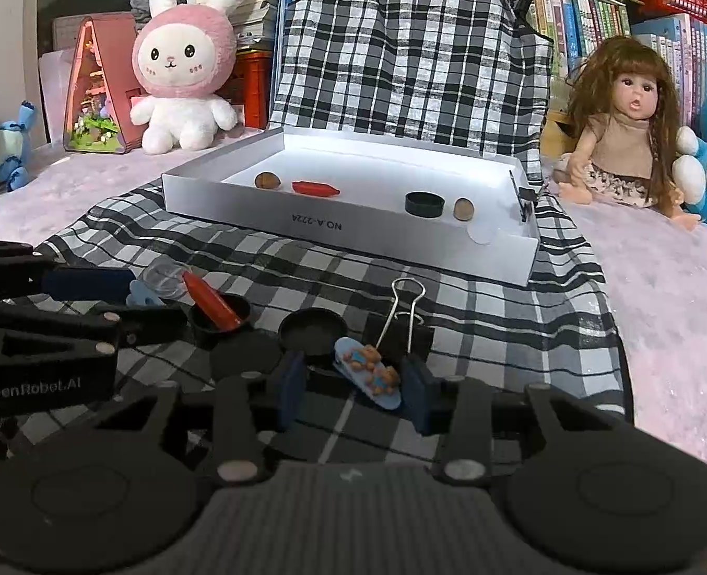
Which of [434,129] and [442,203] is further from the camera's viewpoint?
[434,129]

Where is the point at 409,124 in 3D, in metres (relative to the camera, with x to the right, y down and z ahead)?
(0.076, -0.219, 0.489)

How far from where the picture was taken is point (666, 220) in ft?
1.21

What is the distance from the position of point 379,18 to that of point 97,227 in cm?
45.9

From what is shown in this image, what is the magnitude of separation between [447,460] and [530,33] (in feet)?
1.80

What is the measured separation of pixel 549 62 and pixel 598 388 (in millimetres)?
449

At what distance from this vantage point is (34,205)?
13.45 inches

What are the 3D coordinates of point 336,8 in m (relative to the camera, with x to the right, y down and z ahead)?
(-0.025, -0.406, 0.463)

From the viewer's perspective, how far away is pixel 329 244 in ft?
0.89

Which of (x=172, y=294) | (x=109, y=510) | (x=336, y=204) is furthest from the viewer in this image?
(x=336, y=204)

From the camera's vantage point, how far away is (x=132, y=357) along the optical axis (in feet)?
0.56

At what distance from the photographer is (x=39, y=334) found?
0.10 m

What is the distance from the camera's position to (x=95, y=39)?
1.389 ft

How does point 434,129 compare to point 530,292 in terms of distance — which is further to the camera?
point 434,129

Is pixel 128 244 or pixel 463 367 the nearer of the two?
pixel 463 367

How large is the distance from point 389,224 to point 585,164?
0.32m

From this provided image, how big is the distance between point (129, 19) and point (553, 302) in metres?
0.75

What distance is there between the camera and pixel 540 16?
1.465 feet

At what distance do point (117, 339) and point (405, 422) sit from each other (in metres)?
0.12

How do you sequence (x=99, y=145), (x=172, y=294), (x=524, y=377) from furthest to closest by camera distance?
(x=99, y=145), (x=172, y=294), (x=524, y=377)

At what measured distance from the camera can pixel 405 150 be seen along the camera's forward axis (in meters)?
0.44

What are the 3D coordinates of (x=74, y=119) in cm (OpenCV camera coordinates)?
(-50.8, -29.5, 52.2)

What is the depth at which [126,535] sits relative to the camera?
0.04 metres
